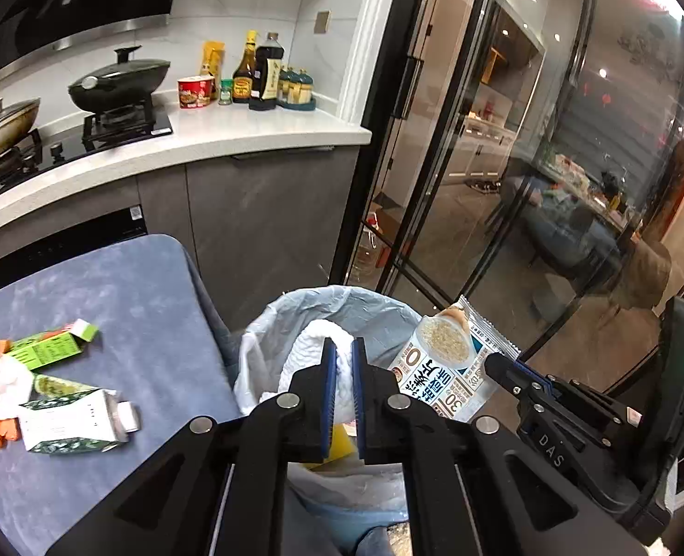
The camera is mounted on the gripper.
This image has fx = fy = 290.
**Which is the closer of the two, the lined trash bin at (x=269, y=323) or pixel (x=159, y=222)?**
the lined trash bin at (x=269, y=323)

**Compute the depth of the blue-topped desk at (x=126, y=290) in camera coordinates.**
11.4 inches

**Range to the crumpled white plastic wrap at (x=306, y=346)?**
5.6 inches

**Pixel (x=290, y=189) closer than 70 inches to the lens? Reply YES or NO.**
YES

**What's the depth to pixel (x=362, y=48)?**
24.9 inches

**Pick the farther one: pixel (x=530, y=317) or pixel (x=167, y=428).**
pixel (x=530, y=317)

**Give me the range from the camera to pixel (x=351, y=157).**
31.9 inches

